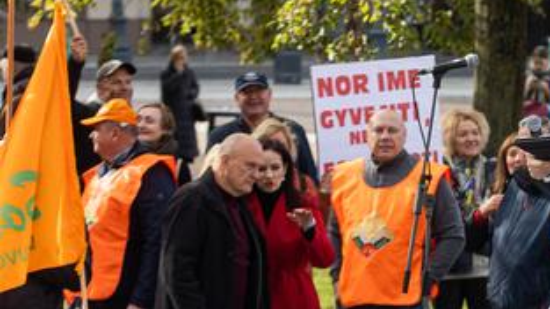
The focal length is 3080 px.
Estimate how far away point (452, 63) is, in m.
11.919
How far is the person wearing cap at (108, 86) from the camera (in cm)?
1644.1
